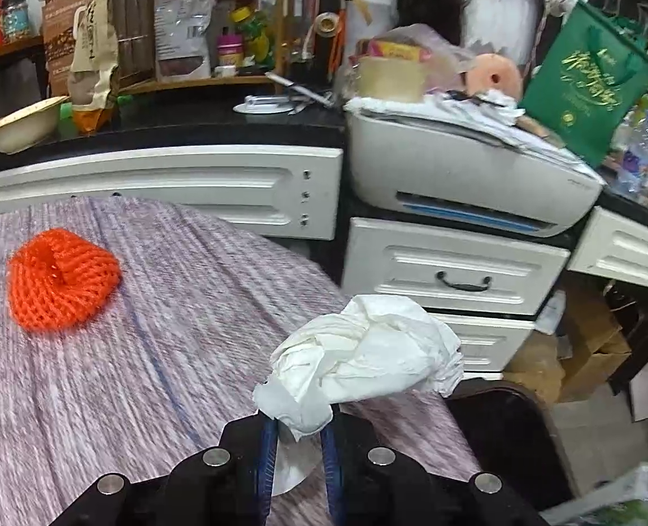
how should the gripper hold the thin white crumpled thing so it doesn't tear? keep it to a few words gently, with a light grip
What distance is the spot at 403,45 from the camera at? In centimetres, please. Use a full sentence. Along the camera's viewing axis, the spot at 403,45 is 50.8cm out.
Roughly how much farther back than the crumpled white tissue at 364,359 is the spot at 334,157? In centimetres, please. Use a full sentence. The camera's distance to the spot at 334,157 is greater than its distance to the crumpled white tissue at 364,359 by 34.3cm.
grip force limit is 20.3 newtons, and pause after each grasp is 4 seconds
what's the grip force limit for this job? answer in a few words 20.3 newtons
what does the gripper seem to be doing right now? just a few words picking up a crumpled white item
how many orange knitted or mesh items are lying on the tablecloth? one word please one
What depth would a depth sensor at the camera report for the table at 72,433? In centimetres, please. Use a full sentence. The table at 72,433 has a depth from the camera of 13.4cm.
